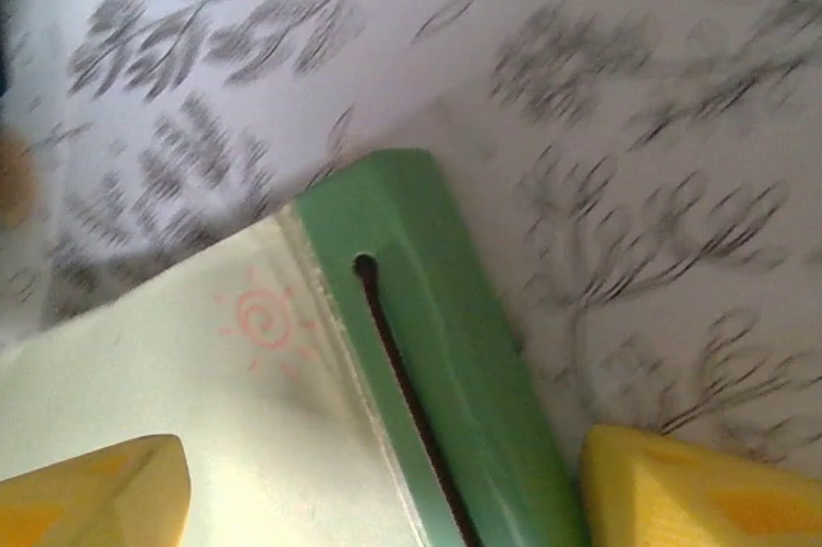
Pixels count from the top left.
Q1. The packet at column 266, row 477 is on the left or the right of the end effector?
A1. Left.

